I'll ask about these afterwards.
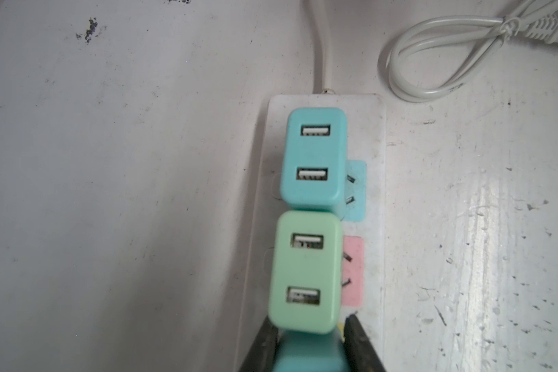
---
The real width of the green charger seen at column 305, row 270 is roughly 2.6 cm.
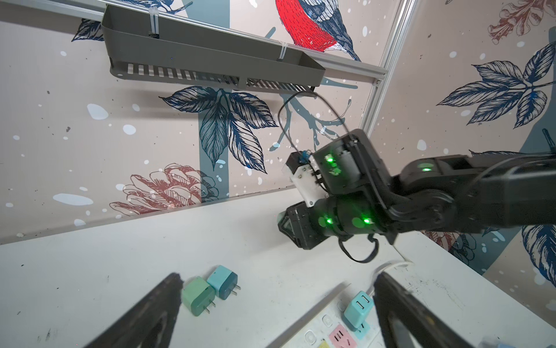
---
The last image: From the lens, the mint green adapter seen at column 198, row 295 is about 33.9 cm away.
